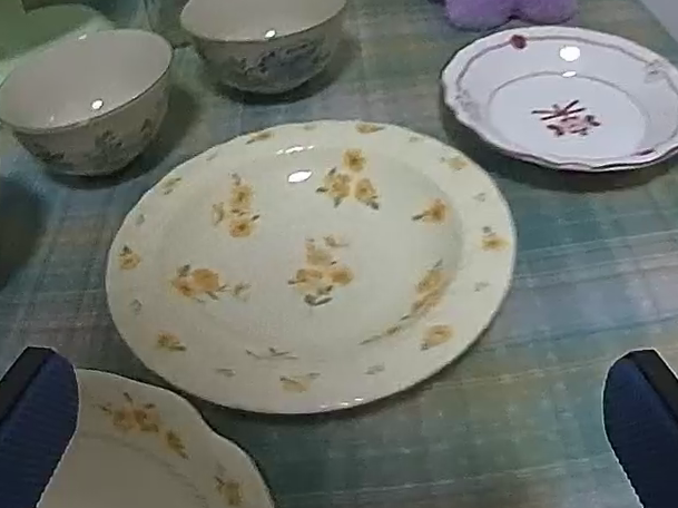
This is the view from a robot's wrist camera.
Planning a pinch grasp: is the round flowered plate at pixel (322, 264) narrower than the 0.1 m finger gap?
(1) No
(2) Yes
1
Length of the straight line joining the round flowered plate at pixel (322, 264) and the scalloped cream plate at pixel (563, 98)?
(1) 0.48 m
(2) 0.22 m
2
